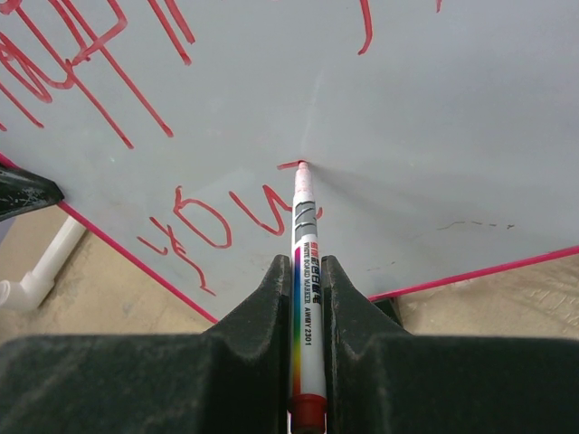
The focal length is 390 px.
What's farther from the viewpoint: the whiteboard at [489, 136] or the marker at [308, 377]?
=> The whiteboard
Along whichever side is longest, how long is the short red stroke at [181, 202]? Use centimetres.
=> Approximately 5 cm
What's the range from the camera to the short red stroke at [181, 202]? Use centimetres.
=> Approximately 23 cm
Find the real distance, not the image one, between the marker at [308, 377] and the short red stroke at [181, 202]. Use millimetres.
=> Approximately 159 mm
